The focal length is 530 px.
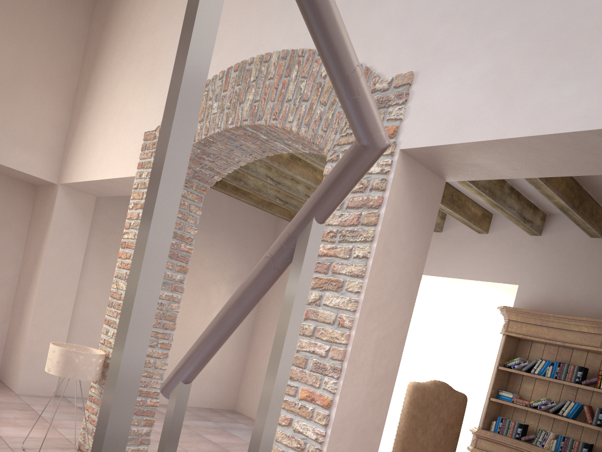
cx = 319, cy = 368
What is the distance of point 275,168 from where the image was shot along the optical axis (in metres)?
4.74

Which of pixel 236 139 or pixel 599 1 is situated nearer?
pixel 599 1

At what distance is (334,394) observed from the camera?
244cm

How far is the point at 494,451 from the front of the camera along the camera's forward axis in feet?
15.1

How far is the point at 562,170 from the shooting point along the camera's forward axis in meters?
2.16

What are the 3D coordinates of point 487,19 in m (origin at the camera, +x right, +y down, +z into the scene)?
(0.67, -1.38, 2.11)

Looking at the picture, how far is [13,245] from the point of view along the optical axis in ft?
19.7

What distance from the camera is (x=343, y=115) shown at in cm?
261

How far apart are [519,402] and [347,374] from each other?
8.89 feet

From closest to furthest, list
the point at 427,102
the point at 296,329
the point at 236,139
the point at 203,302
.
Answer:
the point at 296,329, the point at 427,102, the point at 236,139, the point at 203,302

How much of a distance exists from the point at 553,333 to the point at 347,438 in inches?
106

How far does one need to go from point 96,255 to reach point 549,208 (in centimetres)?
470

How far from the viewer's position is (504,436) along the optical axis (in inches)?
181

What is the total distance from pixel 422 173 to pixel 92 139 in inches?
150

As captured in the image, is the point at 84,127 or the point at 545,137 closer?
the point at 545,137

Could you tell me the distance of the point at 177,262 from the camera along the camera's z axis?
4145 mm

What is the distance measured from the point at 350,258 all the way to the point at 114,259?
4.48 m

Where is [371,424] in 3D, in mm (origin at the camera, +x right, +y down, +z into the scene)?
(257, 275, 2619)

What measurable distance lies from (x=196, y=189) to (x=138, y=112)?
2.95 feet

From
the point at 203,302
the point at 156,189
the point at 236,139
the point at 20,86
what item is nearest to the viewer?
the point at 156,189

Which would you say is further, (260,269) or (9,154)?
(9,154)

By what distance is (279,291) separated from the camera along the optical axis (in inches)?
290

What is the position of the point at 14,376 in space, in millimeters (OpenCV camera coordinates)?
(-3275, 84, 5740)
